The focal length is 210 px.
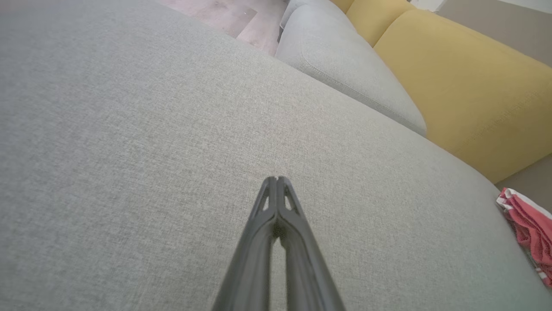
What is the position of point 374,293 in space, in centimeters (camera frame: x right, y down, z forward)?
(8.4, 11.0, 17.7)

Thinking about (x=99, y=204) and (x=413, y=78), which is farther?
(x=413, y=78)

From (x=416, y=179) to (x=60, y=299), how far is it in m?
0.39

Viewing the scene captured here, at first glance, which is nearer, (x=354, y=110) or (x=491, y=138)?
(x=354, y=110)

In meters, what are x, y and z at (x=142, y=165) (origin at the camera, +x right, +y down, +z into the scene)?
(-0.099, 0.000, 0.154)

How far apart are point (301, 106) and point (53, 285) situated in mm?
289

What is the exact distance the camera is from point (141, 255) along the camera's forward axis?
0.13 metres

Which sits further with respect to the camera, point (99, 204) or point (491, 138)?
point (491, 138)

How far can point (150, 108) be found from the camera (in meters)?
0.19

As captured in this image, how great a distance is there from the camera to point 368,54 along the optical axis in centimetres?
96.3

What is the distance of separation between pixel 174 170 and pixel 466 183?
0.52 meters

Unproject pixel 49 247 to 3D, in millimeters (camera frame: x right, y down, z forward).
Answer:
(-126, 46, 110)

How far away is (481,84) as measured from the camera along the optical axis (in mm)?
677

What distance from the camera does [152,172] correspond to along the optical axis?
0.15 metres

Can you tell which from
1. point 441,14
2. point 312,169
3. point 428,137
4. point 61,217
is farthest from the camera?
point 441,14

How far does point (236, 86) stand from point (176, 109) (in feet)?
0.30

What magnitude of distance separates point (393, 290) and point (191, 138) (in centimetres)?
22.6

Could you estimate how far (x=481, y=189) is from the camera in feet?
1.43

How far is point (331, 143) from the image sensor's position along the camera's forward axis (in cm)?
27.1

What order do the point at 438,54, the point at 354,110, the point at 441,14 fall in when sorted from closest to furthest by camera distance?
the point at 354,110, the point at 438,54, the point at 441,14

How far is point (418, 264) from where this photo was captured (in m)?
0.21

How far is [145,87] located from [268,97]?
0.455ft

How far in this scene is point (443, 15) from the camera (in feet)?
4.63
